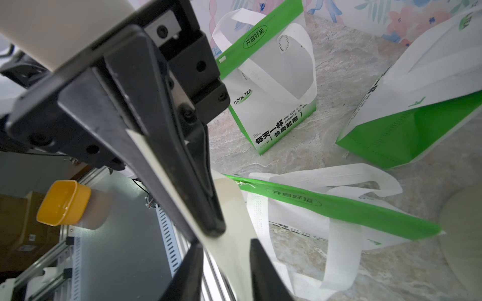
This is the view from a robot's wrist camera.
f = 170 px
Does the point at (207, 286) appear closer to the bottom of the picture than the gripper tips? Yes.
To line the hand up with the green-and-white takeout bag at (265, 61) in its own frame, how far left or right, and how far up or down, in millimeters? Move 63 millimeters to the right and 87 millimeters up.
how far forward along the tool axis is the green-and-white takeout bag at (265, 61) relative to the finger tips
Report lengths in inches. Looks like 11.7 inches.
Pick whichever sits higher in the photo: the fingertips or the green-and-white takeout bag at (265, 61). The green-and-white takeout bag at (265, 61) is higher in the photo.
